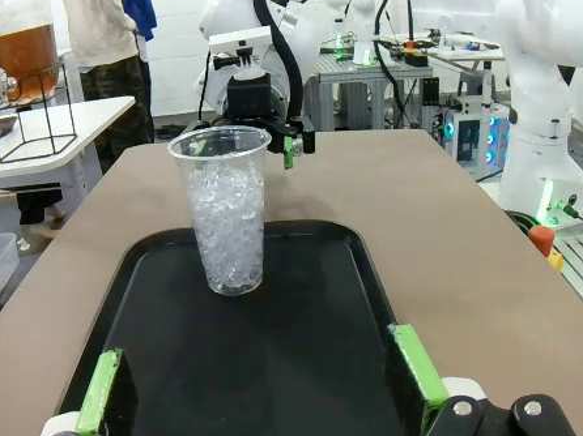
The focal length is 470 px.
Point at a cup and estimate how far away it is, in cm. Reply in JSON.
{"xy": [225, 208], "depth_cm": 40.8}
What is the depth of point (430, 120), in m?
2.413
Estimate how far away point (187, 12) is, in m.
3.717
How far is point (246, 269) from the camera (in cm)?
44.6
